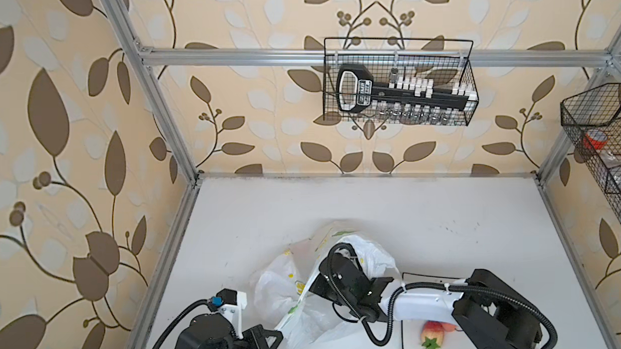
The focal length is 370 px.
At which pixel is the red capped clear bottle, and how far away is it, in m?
(597, 138), 0.892 m
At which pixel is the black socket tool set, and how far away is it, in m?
(357, 92), 0.863 m
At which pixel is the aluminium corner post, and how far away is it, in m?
(558, 153), 1.172 m
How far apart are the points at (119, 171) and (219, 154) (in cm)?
34.0
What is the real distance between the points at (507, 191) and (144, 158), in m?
1.096
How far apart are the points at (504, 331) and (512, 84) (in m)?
0.747
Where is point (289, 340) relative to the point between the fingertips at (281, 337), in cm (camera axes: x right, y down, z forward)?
1.0, 2.0, 4.3
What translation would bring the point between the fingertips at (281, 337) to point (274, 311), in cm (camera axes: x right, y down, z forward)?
-3.0, -2.6, 9.3
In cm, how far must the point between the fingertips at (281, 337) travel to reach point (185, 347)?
23.2
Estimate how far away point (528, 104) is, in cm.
106.1
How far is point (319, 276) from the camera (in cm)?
74.8
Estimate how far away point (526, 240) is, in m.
1.068
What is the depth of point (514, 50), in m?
0.930
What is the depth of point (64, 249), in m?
0.724
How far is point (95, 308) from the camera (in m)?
0.811
